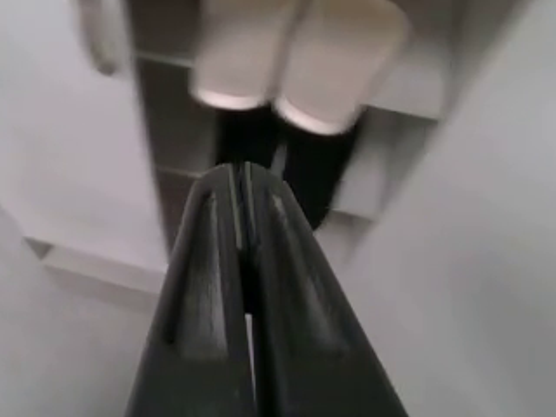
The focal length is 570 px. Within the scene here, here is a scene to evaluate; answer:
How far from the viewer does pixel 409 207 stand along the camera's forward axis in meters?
0.600

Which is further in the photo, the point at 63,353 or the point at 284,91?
the point at 63,353

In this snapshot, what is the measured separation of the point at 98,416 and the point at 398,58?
0.814m

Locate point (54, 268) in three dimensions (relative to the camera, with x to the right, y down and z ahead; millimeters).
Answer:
(-446, 120, 1093)

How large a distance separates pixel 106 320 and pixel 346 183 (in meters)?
0.560

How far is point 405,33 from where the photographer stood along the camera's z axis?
1.906 ft

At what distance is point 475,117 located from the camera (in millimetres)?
455

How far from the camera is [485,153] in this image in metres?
0.458

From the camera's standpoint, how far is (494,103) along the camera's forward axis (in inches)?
16.85

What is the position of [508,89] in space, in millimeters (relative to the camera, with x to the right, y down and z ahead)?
(153, -80, 410)

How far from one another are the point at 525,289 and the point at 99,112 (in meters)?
0.398

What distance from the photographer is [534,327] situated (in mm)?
461

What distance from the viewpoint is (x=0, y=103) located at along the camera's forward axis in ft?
1.836

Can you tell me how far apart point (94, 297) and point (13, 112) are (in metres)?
0.591

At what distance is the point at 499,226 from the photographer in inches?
18.41

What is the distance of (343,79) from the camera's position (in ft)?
1.833

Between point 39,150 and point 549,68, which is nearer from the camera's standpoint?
point 549,68

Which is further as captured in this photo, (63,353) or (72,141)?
(63,353)

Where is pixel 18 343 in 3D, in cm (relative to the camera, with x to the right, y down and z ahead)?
(-49.8, 25.9, 103.8)

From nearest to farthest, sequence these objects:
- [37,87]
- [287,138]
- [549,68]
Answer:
[549,68] → [37,87] → [287,138]

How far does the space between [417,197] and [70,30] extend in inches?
13.94

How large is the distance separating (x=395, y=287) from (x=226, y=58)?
0.325 metres

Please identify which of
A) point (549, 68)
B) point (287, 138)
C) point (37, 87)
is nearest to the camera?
point (549, 68)
